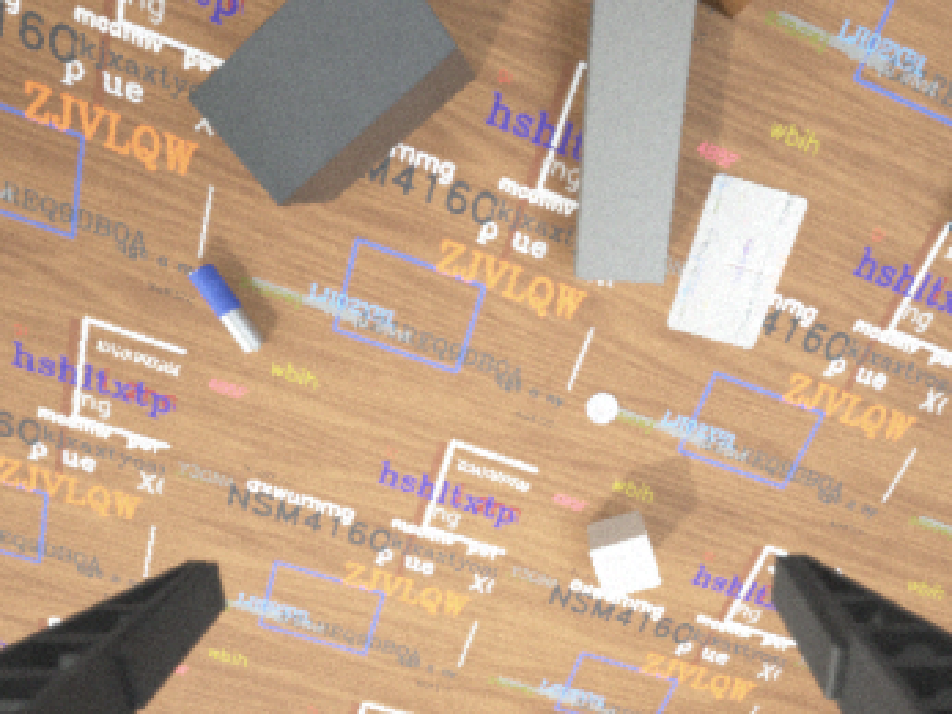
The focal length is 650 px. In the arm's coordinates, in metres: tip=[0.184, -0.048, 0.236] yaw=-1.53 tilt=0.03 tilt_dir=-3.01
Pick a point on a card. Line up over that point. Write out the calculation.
Card: pixel (736, 262)
Spot straight below the gripper: (533, 308)
Offset right in the image ~ 0.116 m
Offset up in the image ~ 0.025 m
Image right, in the arm's axes = (cos(yaw), sin(yaw)) = (cos(-1.53), sin(-1.53)) = (0.041, -0.999)
Image up, in the arm's axes = (-sin(yaw), cos(yaw)) = (0.999, 0.041)
Move = offset right * image right + offset up * image up = 0.116 * (0.041, -0.999) + 0.025 * (0.999, 0.041) = (0.030, -0.115) m
New position = tip + move = (0.184, -0.048) + (0.030, -0.115) = (0.214, -0.163) m
Distance to move = sqrt(0.030**2 + (-0.115)**2) = 0.119 m
Lined up before the move (within 0.02 m)? 0.119 >= 0.02, so no
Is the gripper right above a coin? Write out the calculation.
Coin: pixel (602, 407)
Spot straight below the gripper: (533, 308)
Offset right in the image ~ 0.042 m
Offset up in the image ~ -0.060 m
Image right, in the arm's axes = (cos(yaw), sin(yaw)) = (cos(-1.53), sin(-1.53)) = (0.041, -0.999)
Image up, in the arm's axes = (-sin(yaw), cos(yaw)) = (0.999, 0.041)
Move = offset right * image right + offset up * image up = 0.042 * (0.041, -0.999) + (-0.060) * (0.999, 0.041) = (-0.058, -0.044) m
New position = tip + move = (0.184, -0.048) + (-0.058, -0.044) = (0.126, -0.092) m
Distance to move = sqrt((-0.058)**2 + (-0.044)**2) = 0.073 m
Lined up (within 0.02 m)? 0.073 >= 0.02, so no
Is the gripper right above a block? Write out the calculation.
Block: pixel (632, 130)
Spot straight below the gripper: (533, 308)
Offset right in the image ~ 0.051 m
Offset up in the image ~ 0.090 m
Image right, in the arm's axes = (cos(yaw), sin(yaw)) = (cos(-1.53), sin(-1.53)) = (0.041, -0.999)
Image up, in the arm's axes = (-sin(yaw), cos(yaw)) = (0.999, 0.041)
Move = offset right * image right + offset up * image up = 0.051 * (0.041, -0.999) + 0.090 * (0.999, 0.041) = (0.092, -0.047) m
New position = tip + move = (0.184, -0.048) + (0.092, -0.047) = (0.276, -0.095) m
Distance to move = sqrt(0.092**2 + (-0.047)**2) = 0.103 m
Lined up (within 0.02 m)? 0.103 >= 0.02, so no
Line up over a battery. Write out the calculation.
Battery: pixel (229, 308)
Spot straight below the gripper: (533, 308)
Offset right in the image ~ -0.168 m
Offset up in the image ~ 0.005 m
Image right, in the arm's axes = (cos(yaw), sin(yaw)) = (cos(-1.53), sin(-1.53)) = (0.041, -0.999)
Image up, in the arm's axes = (-sin(yaw), cos(yaw)) = (0.999, 0.041)
Move = offset right * image right + offset up * image up = -0.168 * (0.041, -0.999) + 0.005 * (0.999, 0.041) = (-0.002, 0.168) m
New position = tip + move = (0.184, -0.048) + (-0.002, 0.168) = (0.182, 0.120) m
Distance to move = sqrt((-0.002)**2 + 0.168**2) = 0.168 m
Lined up before the move (within 0.02 m)? 0.168 >= 0.02, so no
